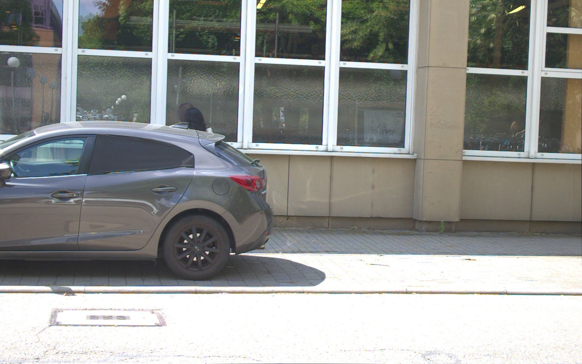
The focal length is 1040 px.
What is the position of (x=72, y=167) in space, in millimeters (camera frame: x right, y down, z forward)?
(-2330, -116, 11162)

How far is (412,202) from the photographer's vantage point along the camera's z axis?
47.1ft

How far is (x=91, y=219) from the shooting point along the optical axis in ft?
31.8

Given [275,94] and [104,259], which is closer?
[104,259]

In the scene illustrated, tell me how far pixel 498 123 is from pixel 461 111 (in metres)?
2.04

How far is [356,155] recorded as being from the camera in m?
14.1

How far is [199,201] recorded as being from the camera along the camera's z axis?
9816 mm

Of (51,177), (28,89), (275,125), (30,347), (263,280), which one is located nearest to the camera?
(30,347)

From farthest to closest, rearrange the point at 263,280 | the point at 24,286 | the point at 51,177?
the point at 51,177
the point at 263,280
the point at 24,286

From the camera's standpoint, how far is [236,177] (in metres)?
10.0

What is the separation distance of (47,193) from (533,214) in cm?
758

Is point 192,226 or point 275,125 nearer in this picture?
point 192,226

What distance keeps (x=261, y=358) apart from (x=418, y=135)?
313 inches

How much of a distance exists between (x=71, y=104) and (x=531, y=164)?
6.38 m

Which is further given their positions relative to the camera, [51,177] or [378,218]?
[378,218]

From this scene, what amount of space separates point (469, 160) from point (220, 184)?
5181mm

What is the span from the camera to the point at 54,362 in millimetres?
6655

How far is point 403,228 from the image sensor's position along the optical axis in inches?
566

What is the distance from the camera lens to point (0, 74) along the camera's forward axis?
13.5 m

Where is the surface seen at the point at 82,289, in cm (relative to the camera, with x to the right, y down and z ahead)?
(-187, 100, 938)

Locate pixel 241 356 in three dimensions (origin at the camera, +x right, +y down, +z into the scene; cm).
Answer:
(-32, 118, 693)

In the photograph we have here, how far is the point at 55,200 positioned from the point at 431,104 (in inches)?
245

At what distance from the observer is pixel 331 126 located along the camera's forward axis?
15.4m
